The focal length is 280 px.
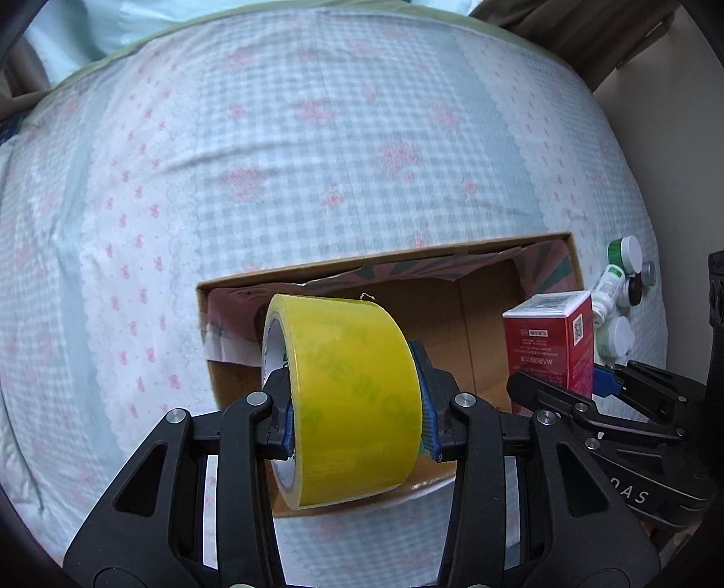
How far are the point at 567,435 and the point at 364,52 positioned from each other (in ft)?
1.500

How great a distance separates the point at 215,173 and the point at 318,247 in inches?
5.49

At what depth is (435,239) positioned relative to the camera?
276 millimetres

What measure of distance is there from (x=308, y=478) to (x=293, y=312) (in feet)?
0.191

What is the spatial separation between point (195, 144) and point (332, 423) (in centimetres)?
31.9

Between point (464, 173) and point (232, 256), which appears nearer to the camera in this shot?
point (232, 256)

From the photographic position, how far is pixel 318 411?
0.246 feet

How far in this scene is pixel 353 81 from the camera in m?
0.292

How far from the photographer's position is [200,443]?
6.5 cm

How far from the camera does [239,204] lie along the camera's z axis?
24.9 centimetres

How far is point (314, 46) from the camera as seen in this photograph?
0.961ft

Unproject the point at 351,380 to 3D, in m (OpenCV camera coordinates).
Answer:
(-0.003, 0.030, 0.083)

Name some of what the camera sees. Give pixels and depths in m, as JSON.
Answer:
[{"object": "box", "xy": [572, 258], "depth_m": 0.207}, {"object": "bed", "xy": [316, 135], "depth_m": 0.272}]

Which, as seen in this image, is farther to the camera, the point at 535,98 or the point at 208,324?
the point at 535,98

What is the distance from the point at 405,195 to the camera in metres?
0.278

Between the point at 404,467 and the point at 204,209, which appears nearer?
the point at 404,467

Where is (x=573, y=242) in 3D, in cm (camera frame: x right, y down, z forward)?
(19.9, -3.8, 20.6)

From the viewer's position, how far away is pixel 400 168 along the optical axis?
0.282m
